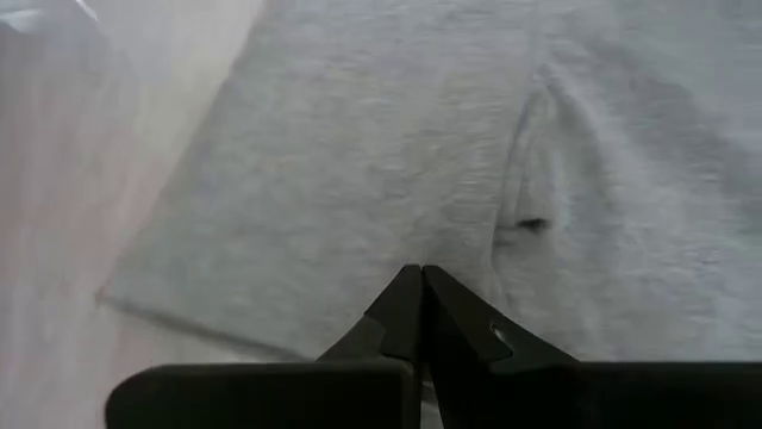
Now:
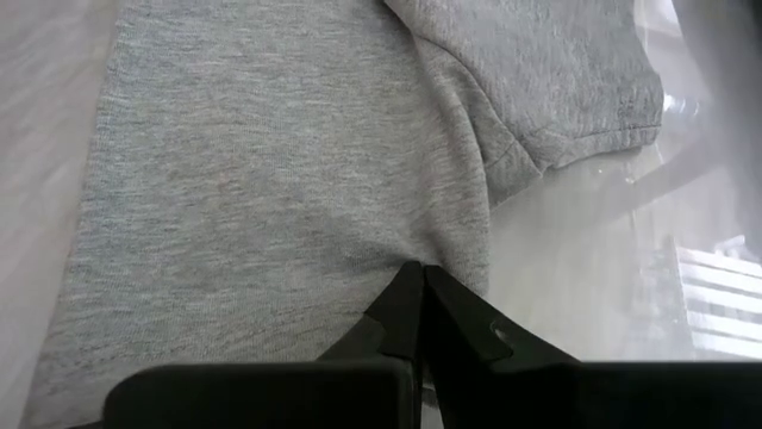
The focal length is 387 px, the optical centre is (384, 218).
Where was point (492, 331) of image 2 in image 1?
on the gripper
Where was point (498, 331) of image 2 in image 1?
on the gripper
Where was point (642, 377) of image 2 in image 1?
on the gripper
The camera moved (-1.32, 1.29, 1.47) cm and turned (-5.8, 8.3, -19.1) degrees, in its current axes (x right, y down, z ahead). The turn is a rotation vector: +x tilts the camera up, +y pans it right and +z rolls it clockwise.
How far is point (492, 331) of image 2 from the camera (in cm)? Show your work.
In image 1: it moves with the camera, so can't triangulate
Estimated depth ≈ 6.7 cm
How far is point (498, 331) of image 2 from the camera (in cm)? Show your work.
In image 1: it moves with the camera, so can't triangulate
Estimated depth ≈ 6.7 cm
